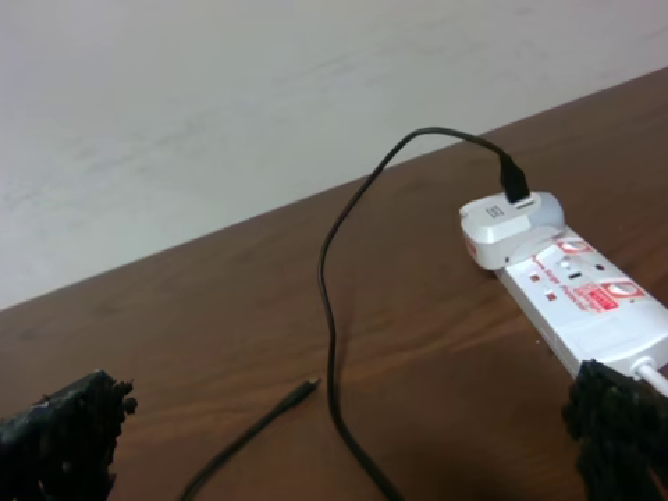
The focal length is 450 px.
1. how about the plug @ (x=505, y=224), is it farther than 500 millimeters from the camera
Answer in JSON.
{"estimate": false}
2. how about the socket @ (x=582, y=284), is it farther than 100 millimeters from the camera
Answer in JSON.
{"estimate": true}
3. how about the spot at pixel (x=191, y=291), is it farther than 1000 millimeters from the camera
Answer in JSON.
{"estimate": false}
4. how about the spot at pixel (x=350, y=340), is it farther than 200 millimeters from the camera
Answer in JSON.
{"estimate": true}
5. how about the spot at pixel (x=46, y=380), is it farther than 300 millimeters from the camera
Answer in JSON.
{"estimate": true}
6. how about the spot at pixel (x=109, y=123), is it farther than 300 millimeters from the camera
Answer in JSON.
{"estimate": true}
